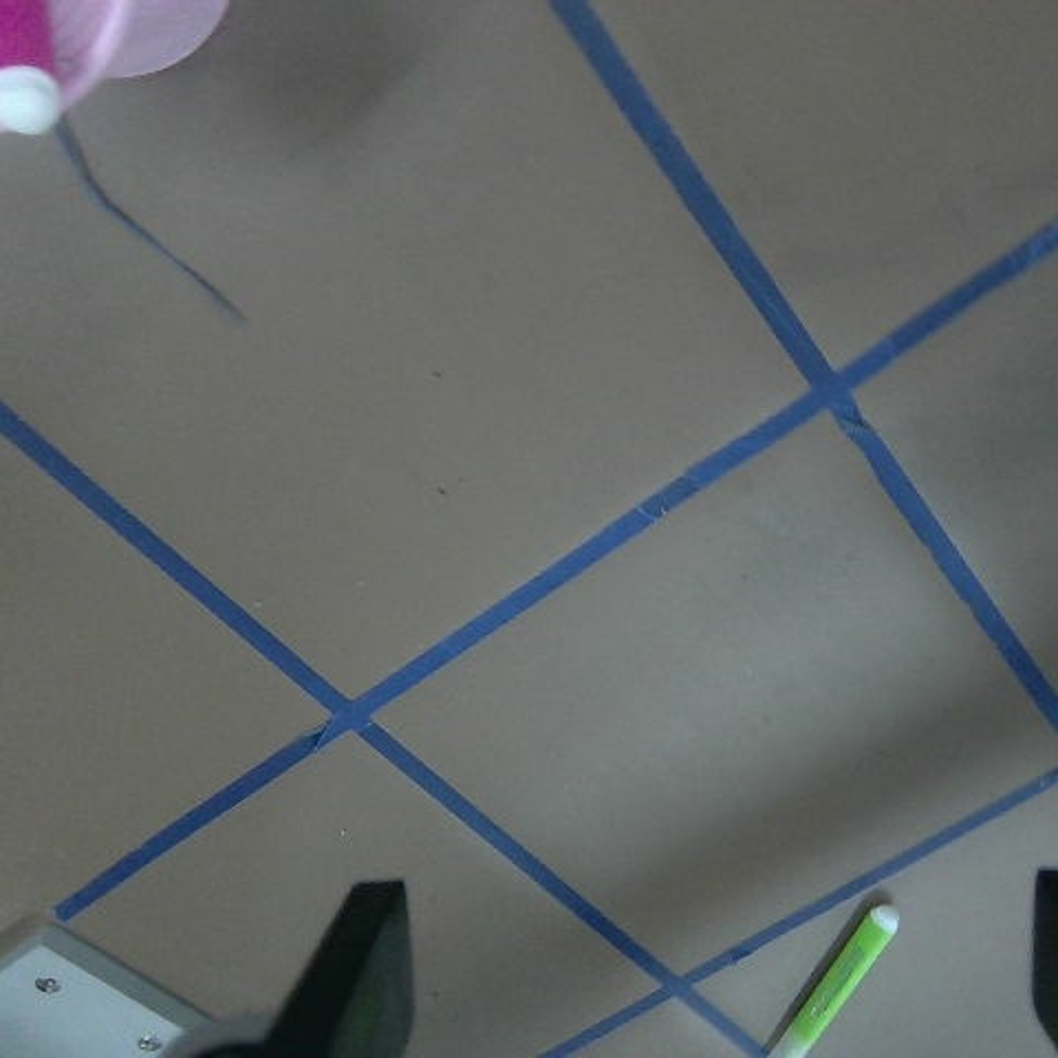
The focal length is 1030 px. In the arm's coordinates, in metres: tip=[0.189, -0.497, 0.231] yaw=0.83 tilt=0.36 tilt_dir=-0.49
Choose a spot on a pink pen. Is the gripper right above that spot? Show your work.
Pink pen: pixel (20, 93)
Going straight down, the gripper lands at: (607, 398)
Offset right in the picture: about -0.126 m
Offset up in the picture: about 0.114 m
Picture right, in the arm's axes = (cos(yaw), sin(yaw)) = (cos(0.83), sin(0.83)) = (0.675, 0.738)
Picture up, in the arm's axes = (-sin(yaw), cos(yaw)) = (-0.738, 0.675)
Move = offset right * picture right + offset up * picture up = -0.126 * (0.675, 0.738) + 0.114 * (-0.738, 0.675) = (-0.169, -0.016) m
Target = tip + move = (0.189, -0.497) + (-0.169, -0.016) = (0.020, -0.513) m
Distance to move = sqrt((-0.169)^2 + (-0.016)^2) = 0.170 m
Lined up (within 0.02 m)? 0.170 >= 0.02, so no
